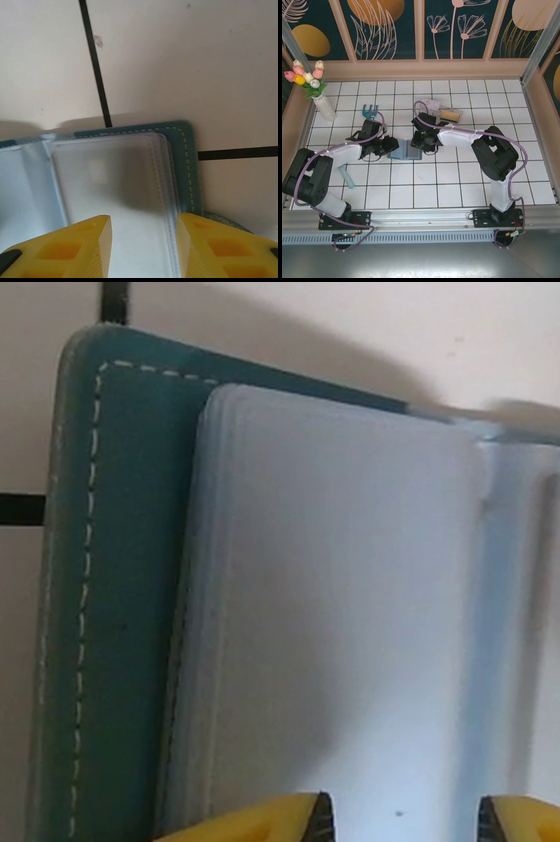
Find the distance between pixel x=242, y=732 and the camera.
A: 4.8 cm
B: 9.0 cm
B
Does pixel x=352, y=344 or pixel x=235, y=366 sit farther from the camera?
A: pixel x=352, y=344
B: pixel x=235, y=366
A
Where along the depth axis is pixel x=330, y=712, counting from the camera?
A: 5.6 cm
B: 9.9 cm
B
What is the distance between the camera and pixel x=231, y=725?
A: 25.2 cm
B: 42.5 cm
C: 8.9 cm
D: 15.0 cm
C
Depth to pixel x=3, y=725, please.
A: 7.1 cm
B: 10.6 cm
C: 15.8 cm
B
What depth would a depth sensor at the camera report for pixel x=408, y=816?
A: 11.3 cm
B: 6.0 cm
A
Not the pixel distance, the real one: how far is pixel x=352, y=344 from pixel x=235, y=366?
A: 4.0 cm
B: 2.6 cm
A
